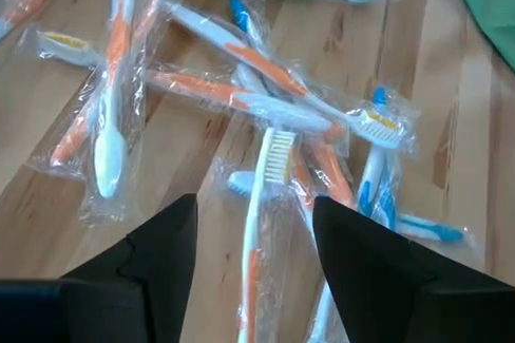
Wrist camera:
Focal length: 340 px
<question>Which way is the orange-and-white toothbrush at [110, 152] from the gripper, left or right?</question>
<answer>left</answer>
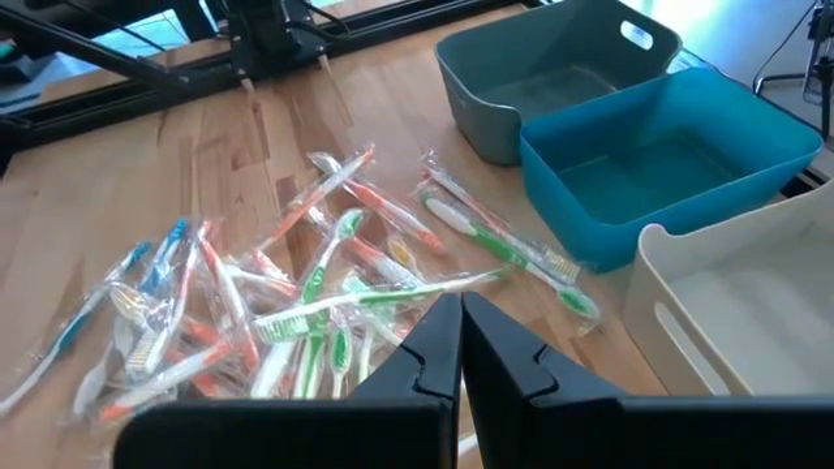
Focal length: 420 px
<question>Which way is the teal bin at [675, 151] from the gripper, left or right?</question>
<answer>right</answer>
